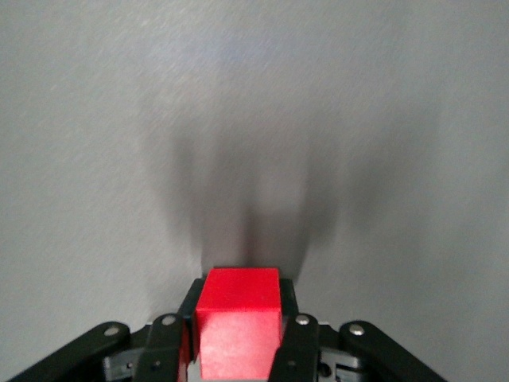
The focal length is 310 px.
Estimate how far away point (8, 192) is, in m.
0.150
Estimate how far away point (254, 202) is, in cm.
15.6
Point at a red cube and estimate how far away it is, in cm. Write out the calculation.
Pixel: (239, 317)
Edge pixels: (197, 323), (281, 323)
Size in the image = 281 - 197 = 84 px
Real size ≈ 3.4 cm
Depth = focal length * real size / size in the image = 310 * 3.4 / 84 = 12.5 cm
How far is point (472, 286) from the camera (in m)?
0.173
